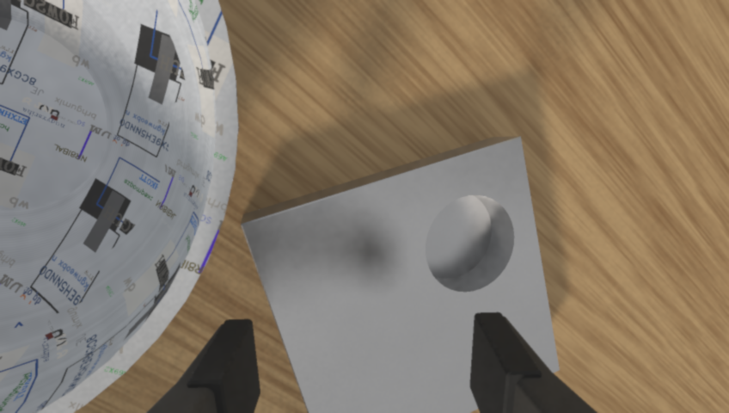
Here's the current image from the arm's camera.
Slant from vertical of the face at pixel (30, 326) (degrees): 31 deg
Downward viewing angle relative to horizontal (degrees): 72 deg
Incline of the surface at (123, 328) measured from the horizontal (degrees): 80 deg
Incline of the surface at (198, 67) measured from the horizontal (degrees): 65 deg
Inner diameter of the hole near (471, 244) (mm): 40 mm
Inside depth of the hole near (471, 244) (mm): 16 mm
